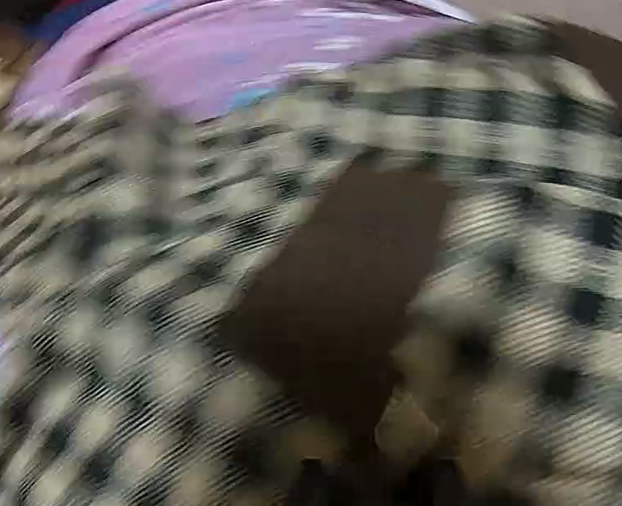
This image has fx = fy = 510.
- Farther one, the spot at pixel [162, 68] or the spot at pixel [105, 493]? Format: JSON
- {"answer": "spot at pixel [162, 68]"}
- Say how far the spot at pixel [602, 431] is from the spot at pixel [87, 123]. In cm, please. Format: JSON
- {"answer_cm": 30.3}
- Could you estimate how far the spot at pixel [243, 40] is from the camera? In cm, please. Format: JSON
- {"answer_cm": 36.8}
